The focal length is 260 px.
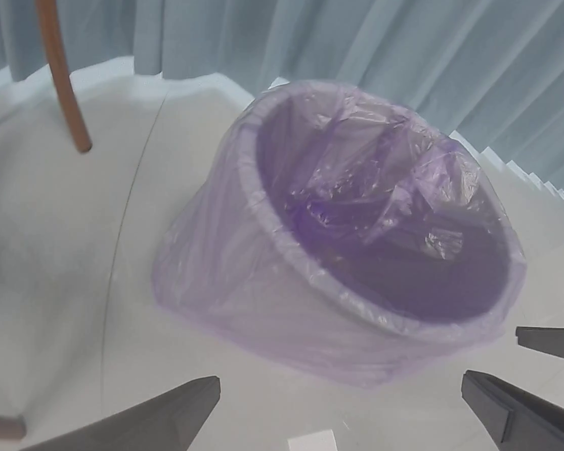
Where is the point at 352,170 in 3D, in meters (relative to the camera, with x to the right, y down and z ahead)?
(0.074, -0.060, 0.271)

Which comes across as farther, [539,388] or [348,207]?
[539,388]

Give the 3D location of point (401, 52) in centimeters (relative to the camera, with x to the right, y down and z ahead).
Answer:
(27.5, -43.9, 54.4)

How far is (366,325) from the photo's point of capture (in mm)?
111

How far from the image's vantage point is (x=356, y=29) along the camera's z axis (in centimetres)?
46.8

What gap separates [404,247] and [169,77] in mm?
580

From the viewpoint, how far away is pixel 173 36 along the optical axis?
45.5 cm

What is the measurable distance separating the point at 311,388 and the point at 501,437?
0.286 m

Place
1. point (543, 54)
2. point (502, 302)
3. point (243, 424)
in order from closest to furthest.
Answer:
point (502, 302) → point (243, 424) → point (543, 54)

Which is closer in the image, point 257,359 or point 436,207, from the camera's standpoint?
point 436,207

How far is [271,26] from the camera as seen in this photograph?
1.426ft

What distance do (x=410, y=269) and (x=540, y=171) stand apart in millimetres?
1302

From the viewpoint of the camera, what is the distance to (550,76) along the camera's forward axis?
46.6 cm

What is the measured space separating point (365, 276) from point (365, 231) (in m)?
0.047

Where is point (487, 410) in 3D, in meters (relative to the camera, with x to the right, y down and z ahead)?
(0.062, 0.058, 0.054)

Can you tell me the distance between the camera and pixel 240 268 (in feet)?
0.453

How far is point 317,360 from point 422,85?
2.237 feet

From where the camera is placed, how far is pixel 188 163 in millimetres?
453

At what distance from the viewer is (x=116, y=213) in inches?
14.57

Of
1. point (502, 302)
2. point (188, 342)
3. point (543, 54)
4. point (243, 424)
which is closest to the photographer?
point (502, 302)

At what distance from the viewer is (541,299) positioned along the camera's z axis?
482 mm

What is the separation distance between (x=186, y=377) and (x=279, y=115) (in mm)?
290
